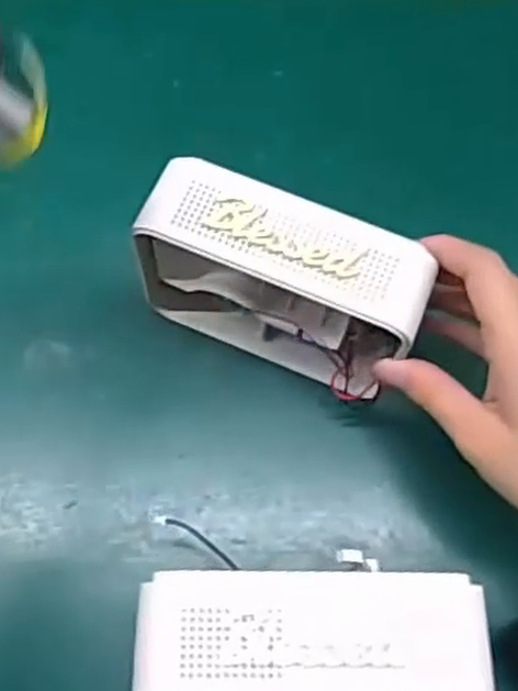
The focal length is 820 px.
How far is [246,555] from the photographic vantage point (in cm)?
38.8

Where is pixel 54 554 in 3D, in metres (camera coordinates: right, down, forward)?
(-0.097, 0.099, 0.388)

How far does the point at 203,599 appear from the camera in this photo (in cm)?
28.9

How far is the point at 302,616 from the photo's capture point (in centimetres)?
28.5

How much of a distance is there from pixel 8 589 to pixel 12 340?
12.3cm

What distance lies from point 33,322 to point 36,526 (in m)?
0.10

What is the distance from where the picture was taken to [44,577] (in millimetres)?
389

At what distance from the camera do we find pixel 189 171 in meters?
0.34

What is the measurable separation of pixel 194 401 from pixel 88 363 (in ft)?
0.19

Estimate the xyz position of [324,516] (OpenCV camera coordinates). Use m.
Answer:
(0.031, 0.082, 0.392)

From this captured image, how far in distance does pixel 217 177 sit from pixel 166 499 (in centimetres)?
15.6

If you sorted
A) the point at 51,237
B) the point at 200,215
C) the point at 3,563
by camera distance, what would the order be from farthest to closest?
the point at 51,237
the point at 3,563
the point at 200,215

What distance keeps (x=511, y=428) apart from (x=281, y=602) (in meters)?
0.11

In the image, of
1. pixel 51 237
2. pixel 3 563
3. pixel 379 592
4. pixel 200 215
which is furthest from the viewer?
pixel 51 237

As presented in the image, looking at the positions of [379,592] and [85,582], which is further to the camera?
[85,582]

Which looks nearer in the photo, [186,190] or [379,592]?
[379,592]

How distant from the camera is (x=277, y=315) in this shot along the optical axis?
1.209 feet

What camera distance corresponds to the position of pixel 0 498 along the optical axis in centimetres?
39.3

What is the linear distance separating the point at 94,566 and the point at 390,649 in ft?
0.53

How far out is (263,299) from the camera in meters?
0.37

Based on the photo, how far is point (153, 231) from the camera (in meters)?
0.34

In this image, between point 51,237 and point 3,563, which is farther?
point 51,237

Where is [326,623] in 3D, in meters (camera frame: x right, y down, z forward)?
(0.023, 0.096, 0.284)
